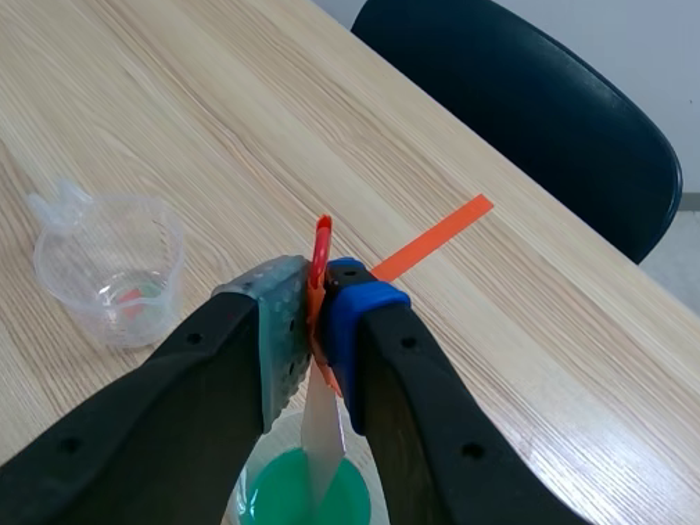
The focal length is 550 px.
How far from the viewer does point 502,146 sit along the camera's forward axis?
0.607 metres

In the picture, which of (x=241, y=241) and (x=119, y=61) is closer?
(x=241, y=241)

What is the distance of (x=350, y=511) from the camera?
1.152 ft

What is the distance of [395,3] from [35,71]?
39.9 cm

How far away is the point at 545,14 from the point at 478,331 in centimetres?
77.3

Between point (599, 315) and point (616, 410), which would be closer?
point (616, 410)

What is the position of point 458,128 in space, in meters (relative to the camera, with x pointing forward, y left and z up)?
(0.596, -0.120, 0.149)

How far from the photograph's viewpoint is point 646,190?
0.523m

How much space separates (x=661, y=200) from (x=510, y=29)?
0.248m

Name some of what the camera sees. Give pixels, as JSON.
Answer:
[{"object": "orange-red clip", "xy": [322, 251]}]

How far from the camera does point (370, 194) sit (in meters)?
0.528

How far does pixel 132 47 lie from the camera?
59.5 cm

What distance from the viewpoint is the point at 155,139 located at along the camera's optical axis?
1.735 feet

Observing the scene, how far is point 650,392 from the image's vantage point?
451mm

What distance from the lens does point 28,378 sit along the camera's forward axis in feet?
1.286

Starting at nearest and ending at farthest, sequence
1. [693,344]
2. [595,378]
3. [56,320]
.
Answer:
[56,320] → [595,378] → [693,344]

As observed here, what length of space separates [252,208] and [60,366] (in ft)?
0.664

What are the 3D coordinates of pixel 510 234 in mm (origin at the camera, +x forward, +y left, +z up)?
(523, -156, 27)
